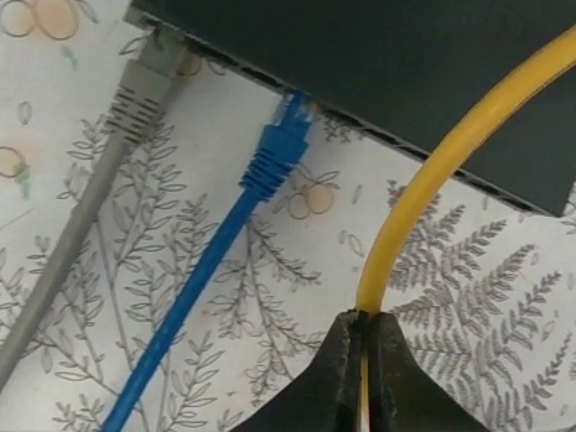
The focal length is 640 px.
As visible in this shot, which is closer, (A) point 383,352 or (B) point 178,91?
(A) point 383,352

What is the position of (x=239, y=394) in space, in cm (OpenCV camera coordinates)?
(-1.6, 6.1, 21.5)

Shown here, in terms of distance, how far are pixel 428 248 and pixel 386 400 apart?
0.15 meters

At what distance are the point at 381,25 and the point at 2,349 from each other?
0.14 meters

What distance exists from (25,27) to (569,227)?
209 millimetres

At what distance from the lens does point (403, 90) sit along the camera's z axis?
19.6 cm

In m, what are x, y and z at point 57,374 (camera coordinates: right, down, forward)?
(-0.068, 0.048, 0.197)

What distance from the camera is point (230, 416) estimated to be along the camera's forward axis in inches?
8.47

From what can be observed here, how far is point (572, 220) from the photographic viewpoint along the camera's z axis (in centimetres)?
25.4

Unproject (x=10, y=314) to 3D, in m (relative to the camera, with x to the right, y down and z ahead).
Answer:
(-0.079, 0.029, 0.192)

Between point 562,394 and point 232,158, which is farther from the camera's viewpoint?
point 562,394

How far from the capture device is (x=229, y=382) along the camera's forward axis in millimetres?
214

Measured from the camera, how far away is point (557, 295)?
0.26 metres

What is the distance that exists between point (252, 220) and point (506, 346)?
119 millimetres

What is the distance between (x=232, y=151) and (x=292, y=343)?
68mm

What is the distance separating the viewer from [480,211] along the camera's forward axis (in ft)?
0.79

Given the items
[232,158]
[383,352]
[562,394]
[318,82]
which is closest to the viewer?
[383,352]

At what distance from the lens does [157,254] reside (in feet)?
0.67

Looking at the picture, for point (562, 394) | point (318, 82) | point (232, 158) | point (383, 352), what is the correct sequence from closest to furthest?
point (383, 352), point (318, 82), point (232, 158), point (562, 394)

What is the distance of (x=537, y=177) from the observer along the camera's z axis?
21.5 centimetres

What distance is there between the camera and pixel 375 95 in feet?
0.64

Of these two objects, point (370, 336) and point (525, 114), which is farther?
point (525, 114)

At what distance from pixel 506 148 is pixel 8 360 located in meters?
0.17
